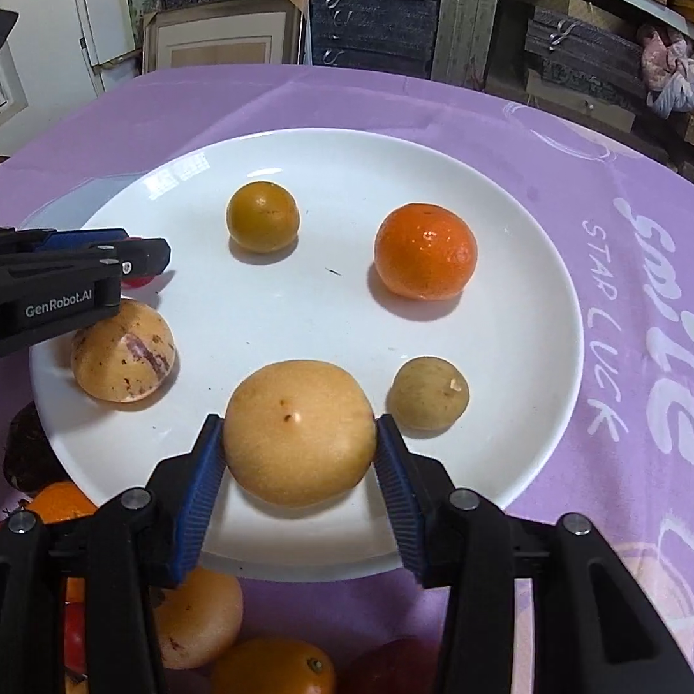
If a person carried the yellow citrus to the large pale yellow fruit located at (x=298, y=441), would they be moving it farther from the camera or closer to the camera?
=> closer
Which way along the image's horizontal axis does the small tan fruit located at (x=427, y=392) need to go to meet the yellow citrus? Reply with left or right.
=> left
With the large pale yellow fruit located at (x=298, y=441) as the goal, is the required motion of the speckled fruit located at (x=123, y=349) to the left or to the right in the image?
=> right
Hey, can you tell me if the yellow citrus is narrower than 0.02 m? Answer yes or no.
=> no
As the frame is displayed, does the small tan fruit located at (x=427, y=392) sit down or up from the yellow citrus?
=> down
